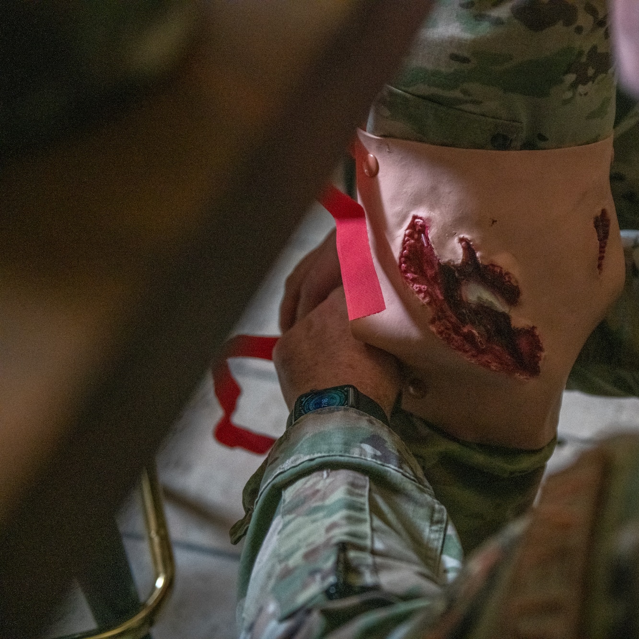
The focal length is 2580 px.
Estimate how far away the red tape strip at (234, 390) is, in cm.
191.5
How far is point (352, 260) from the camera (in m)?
1.81
